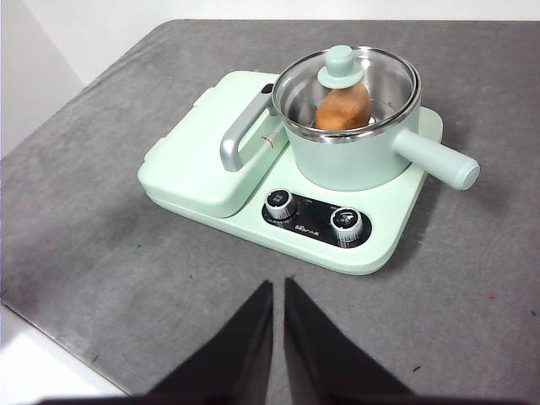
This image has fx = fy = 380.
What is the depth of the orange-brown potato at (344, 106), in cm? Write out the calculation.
Actual size ≈ 5.5 cm
Endpoints: (320, 106), (370, 106)
Size in pixels = 370 - 320 = 50 px
Depth = focal length × actual size / size in pixels = 380 × 5.5 / 50 = 41.8 cm
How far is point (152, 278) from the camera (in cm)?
51.4
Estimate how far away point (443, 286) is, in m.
0.41
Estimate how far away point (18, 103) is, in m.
1.44
